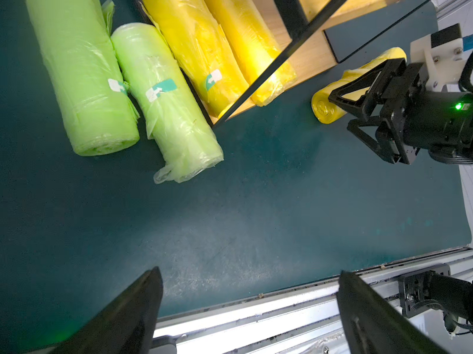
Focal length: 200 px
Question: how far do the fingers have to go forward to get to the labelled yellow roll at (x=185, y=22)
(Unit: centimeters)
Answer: 16.1 centimeters.

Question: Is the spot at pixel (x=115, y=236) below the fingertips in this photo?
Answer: No.

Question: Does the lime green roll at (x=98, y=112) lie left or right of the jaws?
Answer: Left.

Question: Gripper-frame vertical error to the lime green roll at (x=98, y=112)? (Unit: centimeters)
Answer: 5.6 centimeters up.

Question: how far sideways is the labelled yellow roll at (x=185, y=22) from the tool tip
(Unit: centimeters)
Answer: 6.0 centimeters to the left.

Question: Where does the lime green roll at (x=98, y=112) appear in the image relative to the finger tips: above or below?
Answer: Above.

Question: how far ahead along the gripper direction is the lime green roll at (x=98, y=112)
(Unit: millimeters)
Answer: 96 millimeters.

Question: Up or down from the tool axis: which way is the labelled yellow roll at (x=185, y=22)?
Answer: Up.

